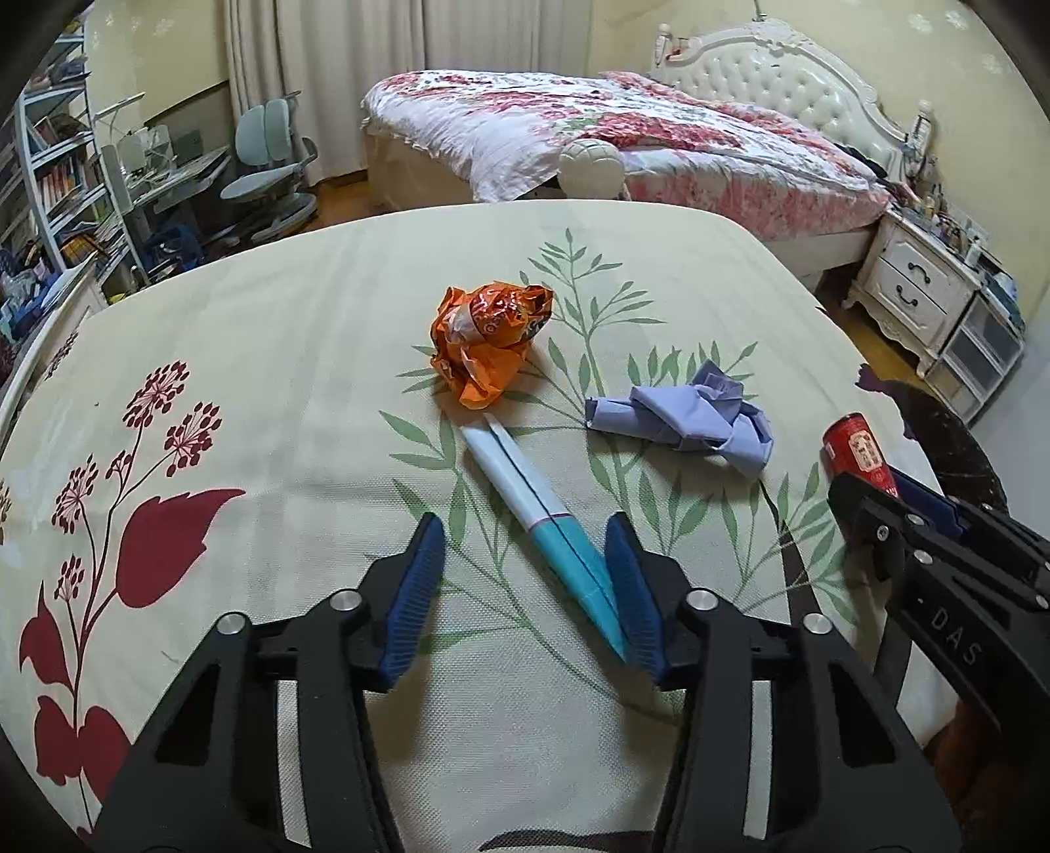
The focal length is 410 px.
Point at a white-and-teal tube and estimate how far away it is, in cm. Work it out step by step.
Position in the image: (556, 531)
Opposite edges: (537, 547), (576, 519)
Span in the image = √((576 - 537)² + (547 - 519)²) = 48 px
Physical span ≈ 1.4 cm
Depth = focal length · physical span / span in the image = 410 · 1.4 / 48 = 12.0 cm
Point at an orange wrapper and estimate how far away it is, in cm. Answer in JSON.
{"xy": [483, 330], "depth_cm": 13.2}
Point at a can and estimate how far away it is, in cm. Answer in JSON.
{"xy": [851, 448], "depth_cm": 12.5}
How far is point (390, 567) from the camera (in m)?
0.088
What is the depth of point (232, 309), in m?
0.208
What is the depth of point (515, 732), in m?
0.085
